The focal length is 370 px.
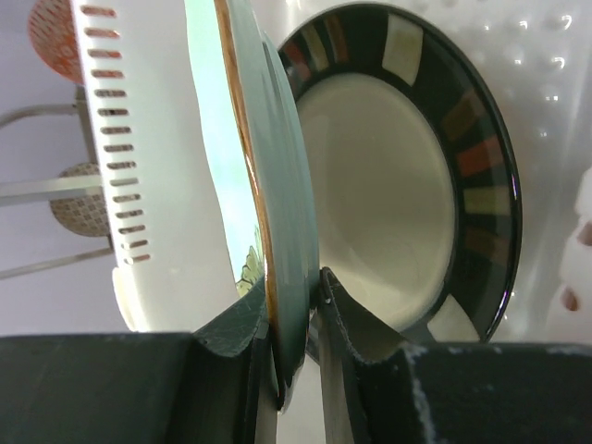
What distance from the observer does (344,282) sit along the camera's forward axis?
23.0 centimetres

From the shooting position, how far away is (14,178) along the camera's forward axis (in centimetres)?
64.8

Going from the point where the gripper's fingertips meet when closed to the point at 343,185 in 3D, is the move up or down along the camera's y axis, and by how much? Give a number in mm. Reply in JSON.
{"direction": "up", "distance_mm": 44}

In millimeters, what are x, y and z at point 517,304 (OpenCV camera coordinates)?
(124, 45, 209)

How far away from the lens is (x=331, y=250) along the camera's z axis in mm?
238

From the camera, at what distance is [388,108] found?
190 mm

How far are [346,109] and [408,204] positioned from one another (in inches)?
2.62

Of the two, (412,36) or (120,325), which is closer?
(412,36)

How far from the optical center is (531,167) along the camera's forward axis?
0.188 metres

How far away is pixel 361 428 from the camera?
5.5 centimetres

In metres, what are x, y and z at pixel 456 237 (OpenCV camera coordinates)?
(0.071, 0.004, 0.168)

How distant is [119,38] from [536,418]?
27.3cm

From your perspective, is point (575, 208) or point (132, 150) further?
point (132, 150)

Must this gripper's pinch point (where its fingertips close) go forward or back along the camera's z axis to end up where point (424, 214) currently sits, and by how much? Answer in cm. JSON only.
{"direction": "forward", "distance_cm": 3.7}

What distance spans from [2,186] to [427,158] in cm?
25.9

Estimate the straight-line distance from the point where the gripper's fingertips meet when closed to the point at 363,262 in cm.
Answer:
8.3

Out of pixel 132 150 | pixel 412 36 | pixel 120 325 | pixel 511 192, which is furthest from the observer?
pixel 120 325

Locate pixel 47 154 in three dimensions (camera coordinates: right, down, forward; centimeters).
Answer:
(-47.5, -13.5, 66.8)

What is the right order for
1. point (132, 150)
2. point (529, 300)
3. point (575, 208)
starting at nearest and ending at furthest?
point (575, 208) → point (529, 300) → point (132, 150)

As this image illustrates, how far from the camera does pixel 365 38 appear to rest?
0.585 ft

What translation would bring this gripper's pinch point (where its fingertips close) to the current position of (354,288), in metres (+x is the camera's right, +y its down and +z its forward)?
(0.033, 0.019, 0.076)

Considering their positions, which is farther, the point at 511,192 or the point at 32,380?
the point at 511,192

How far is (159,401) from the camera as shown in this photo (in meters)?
0.030

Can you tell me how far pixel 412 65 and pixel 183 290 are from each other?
228 millimetres

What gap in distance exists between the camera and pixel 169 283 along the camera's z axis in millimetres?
285

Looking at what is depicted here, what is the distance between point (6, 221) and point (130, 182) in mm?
572

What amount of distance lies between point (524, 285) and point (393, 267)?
0.246 feet
